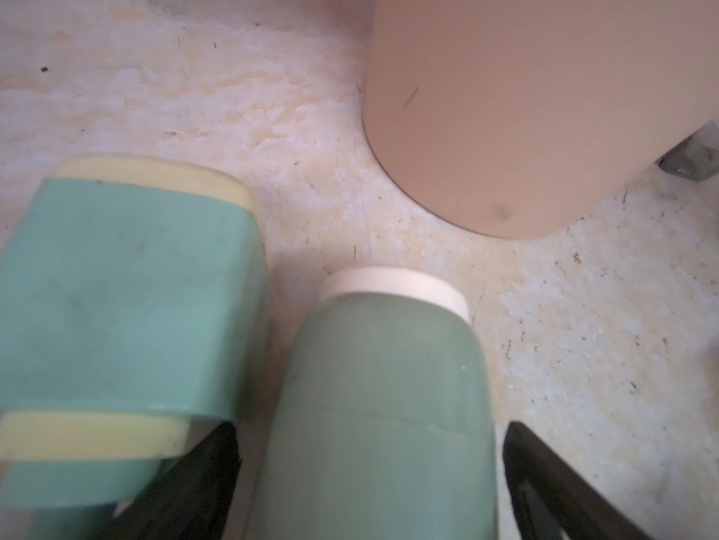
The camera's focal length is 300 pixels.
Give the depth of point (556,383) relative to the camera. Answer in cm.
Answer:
16.3 cm
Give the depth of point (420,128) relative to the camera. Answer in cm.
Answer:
16.3 cm
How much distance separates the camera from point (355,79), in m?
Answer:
0.251 m
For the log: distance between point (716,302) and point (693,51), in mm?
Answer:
210 mm
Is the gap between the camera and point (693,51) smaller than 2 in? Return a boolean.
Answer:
false
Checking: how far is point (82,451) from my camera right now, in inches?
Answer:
2.5 in
